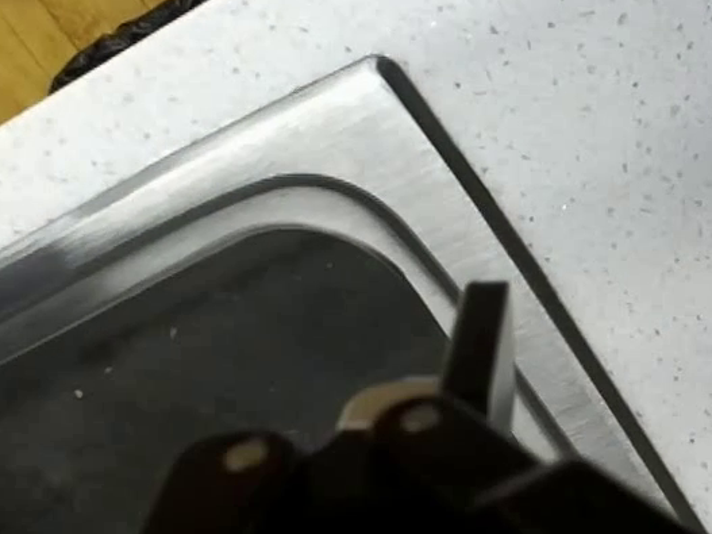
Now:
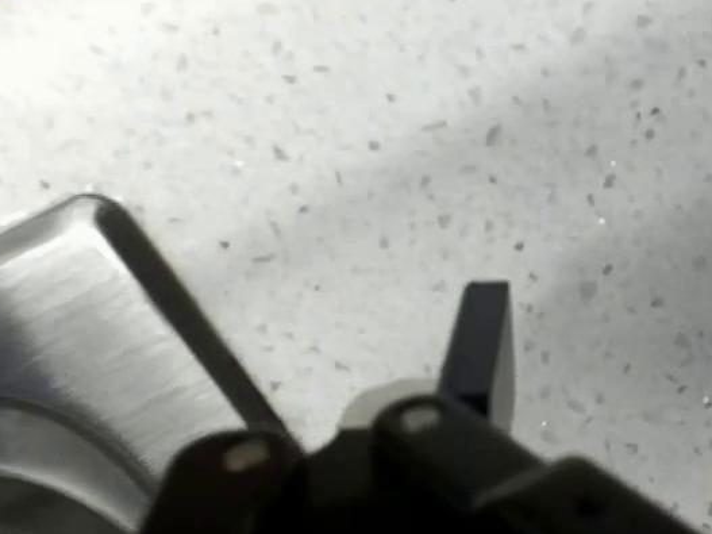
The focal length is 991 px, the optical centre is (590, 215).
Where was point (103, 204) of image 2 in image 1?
[383, 61]
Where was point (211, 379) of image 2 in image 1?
[447, 166]
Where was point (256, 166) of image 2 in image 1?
[478, 37]
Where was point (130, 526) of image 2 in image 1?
[394, 256]
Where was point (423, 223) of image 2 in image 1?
[578, 71]
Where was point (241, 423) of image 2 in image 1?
[465, 192]
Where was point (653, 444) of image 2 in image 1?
[709, 201]
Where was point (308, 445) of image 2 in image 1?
[503, 205]
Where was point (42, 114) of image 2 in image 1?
[348, 6]
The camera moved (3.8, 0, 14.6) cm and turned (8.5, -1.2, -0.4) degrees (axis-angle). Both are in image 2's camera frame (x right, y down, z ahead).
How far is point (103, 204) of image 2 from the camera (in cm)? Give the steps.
Match in image 1: (383, 61)
Lens distortion: small
Corrected for the turn = (383, 61) rotated by (-8.5, 1.2, 0.4) degrees = (407, 208)
Shift in x = 407 - 103 = 304 px
Pixels from centre = 407 - 590 = -183 px
Depth = (focal length * move right - pixels from centre * move ahead) / shift = (991 * 3.8 - (-183) * 14.6) / 304 = (3765.8 - (-2671.8)) / 304 = 6437.6 / 304 = 21.2 cm
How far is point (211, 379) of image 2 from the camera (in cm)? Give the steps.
Match in image 1: (447, 166)
Lens distortion: small
Corrected for the turn = (447, 166) rotated by (-8.5, 1.2, 0.4) degrees = (468, 312)
Shift in x = 468 - 211 = 257 px
Pixels from centre = 468 - 590 = -122 px
Depth = (focal length * move right - pixels from centre * move ahead) / shift = (991 * 3.8 - (-122) * 14.6) / 257 = (3765.8 - (-1781.2)) / 257 = 5547 / 257 = 21.6 cm
